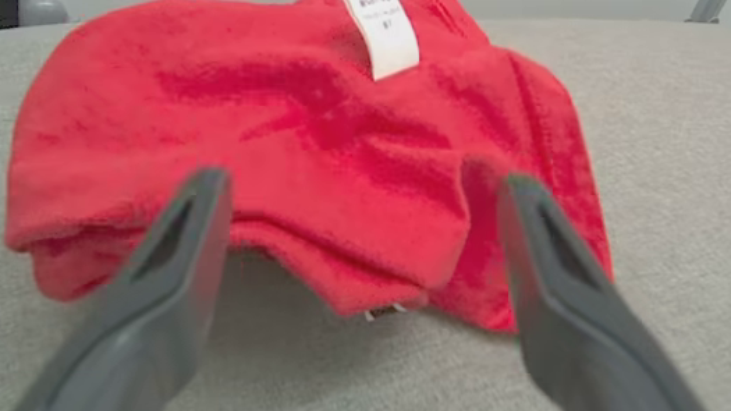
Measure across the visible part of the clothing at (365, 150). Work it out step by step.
Actual size ≈ 18.7 cm
Endpoints: (17, 125), (589, 167)
Apparent size = √((589 - 17)² + (167 - 125)²) = 574 px
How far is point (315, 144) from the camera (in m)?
0.201
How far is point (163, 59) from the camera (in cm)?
19.8
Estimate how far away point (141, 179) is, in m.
0.170
